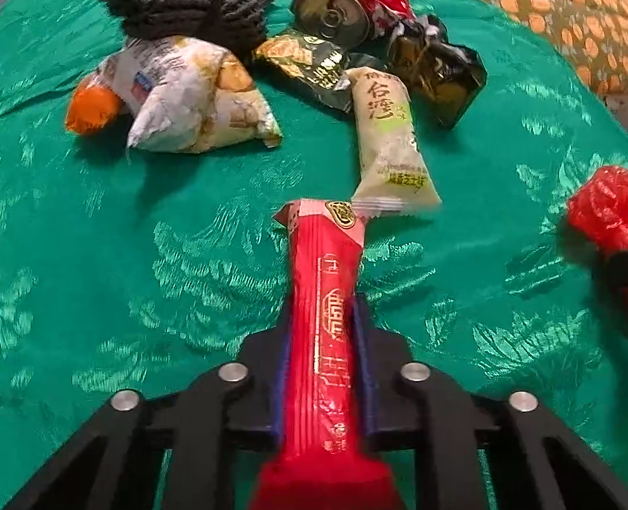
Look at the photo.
what is distance of the crushed red can at 350,3 to the camera -> approx. 0.182 m
Find the depth of the long red snack wrapper at 324,297. -> approx. 0.108 m
Is the spot at pixel 550,398 nearer to the camera than the green cloth at 39,240, or the other way round? -> the spot at pixel 550,398
Say whether the spot at pixel 457,140 sits closer to the lens than the spot at pixel 107,327 does. -> no
Find the depth of the white-yellow snack bag at 189,95. -> approx. 0.138 m
